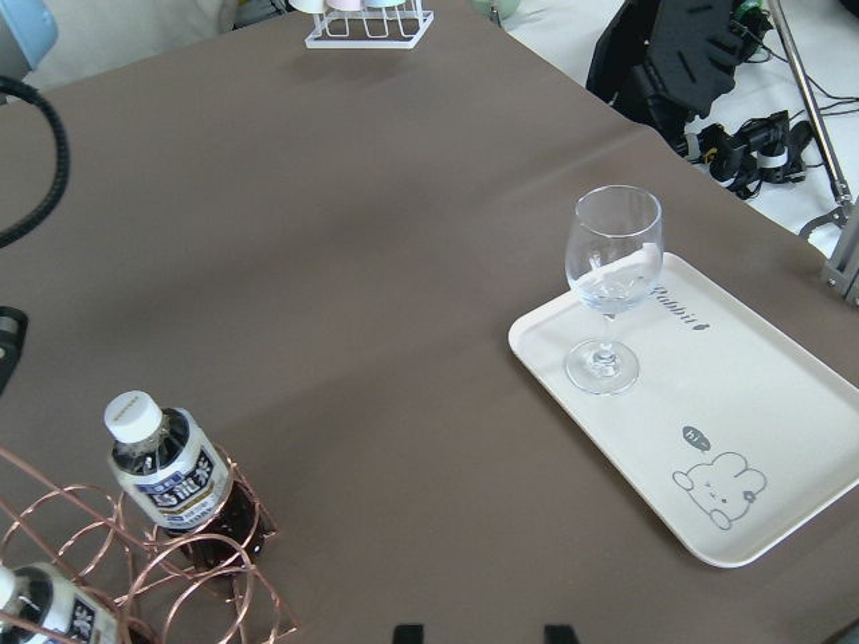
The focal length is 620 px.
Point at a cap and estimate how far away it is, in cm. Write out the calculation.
Position in the image: (132, 415)
Opposite edges: (114, 399), (149, 434)
Span in pixels = sqrt((149 - 114)**2 + (434 - 399)**2) = 49 px
True span ~ 3.2 cm
Distance = focal length * true span / span in pixels = 620 * 3.2 / 49 = 40.5 cm
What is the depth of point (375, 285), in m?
0.75
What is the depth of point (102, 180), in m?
1.00
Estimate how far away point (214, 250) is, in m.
0.84
